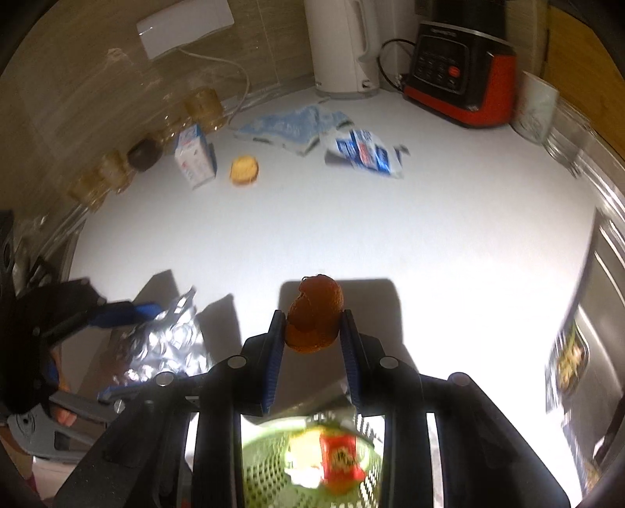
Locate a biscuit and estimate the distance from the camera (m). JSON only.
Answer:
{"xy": [243, 170], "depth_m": 0.304}

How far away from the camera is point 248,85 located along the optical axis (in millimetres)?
450

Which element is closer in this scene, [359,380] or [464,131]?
[359,380]

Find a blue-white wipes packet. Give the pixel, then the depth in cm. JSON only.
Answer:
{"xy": [365, 152], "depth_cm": 26.9}

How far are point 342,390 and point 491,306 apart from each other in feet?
0.466

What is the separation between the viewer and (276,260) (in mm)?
224

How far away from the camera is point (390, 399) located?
64mm

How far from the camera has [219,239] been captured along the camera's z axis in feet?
0.826

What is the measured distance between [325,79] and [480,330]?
51.5 centimetres

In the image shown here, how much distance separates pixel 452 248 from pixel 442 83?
0.321 metres

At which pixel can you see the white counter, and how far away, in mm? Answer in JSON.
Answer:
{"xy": [390, 234], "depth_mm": 218}

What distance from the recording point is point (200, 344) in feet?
0.407

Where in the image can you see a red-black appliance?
[461, 66]

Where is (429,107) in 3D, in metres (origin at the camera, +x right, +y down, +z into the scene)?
(0.235, -0.300, 0.369)

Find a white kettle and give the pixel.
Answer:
(343, 46)

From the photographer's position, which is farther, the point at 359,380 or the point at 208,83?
the point at 208,83

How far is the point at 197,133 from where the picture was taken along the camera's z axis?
0.302m

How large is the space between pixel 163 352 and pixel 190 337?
0.024 m

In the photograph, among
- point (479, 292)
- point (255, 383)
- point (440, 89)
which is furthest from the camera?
point (440, 89)

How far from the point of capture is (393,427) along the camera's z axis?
4.9 centimetres

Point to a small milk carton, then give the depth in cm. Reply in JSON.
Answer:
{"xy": [195, 156], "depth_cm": 28.5}

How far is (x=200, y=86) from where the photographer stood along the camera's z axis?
40.0 centimetres

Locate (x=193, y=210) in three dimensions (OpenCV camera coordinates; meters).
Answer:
(-0.158, -0.063, 0.292)
